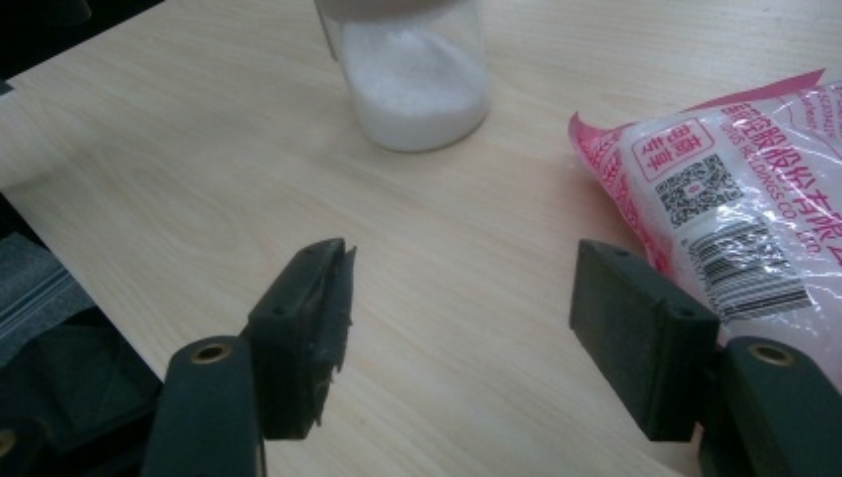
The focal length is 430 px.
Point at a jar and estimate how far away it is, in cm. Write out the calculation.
Position in the image: (418, 80)
Edge pixels: (344, 76), (487, 76)
Size in pixels = 487 − 344 = 143 px
Physical size ≈ 7.6 cm
Distance from the camera = focal length × physical size / size in pixels = 430 × 7.6 / 143 = 22.9 cm
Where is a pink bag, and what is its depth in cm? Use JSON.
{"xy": [725, 199], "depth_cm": 12.9}
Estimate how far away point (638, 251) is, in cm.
17.7
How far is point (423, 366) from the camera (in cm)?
16.2
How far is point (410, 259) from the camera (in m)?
0.196
